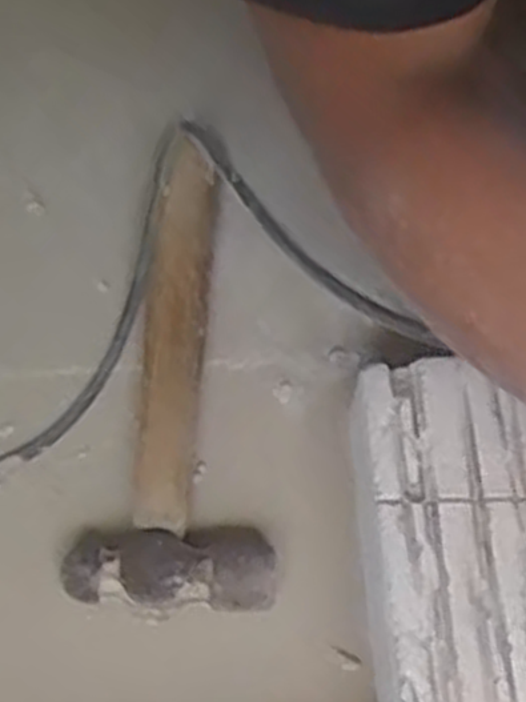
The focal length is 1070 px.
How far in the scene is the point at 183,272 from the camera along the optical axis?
21.61 inches

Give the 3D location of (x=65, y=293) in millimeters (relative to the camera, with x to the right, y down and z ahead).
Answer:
(-104, -30, 559)

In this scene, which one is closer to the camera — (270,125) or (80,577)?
(80,577)

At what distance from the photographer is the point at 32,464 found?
518mm

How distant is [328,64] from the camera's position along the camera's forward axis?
36.8 cm

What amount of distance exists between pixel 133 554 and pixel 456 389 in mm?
160

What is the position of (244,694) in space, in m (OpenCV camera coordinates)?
(-0.008, 0.158, 0.483)

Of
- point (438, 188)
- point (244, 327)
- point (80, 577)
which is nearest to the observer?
point (438, 188)

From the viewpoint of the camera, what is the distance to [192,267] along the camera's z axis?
0.55m

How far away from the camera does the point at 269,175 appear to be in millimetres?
594

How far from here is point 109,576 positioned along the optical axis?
1.556ft

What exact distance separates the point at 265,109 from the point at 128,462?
218mm

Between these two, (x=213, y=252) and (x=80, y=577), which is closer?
(x=80, y=577)

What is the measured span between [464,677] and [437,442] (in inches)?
3.86

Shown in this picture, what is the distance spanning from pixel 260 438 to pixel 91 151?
197mm

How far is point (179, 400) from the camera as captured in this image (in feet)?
1.69

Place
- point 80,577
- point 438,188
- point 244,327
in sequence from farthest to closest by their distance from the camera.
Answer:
point 244,327
point 80,577
point 438,188

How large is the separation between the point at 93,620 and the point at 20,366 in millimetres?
135

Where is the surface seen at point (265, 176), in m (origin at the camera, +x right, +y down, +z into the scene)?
(0.001, -0.095, 0.594)

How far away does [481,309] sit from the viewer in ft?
1.12

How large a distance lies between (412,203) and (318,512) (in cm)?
20.7

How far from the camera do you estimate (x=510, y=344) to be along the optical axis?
0.34 meters

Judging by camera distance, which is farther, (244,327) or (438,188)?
(244,327)
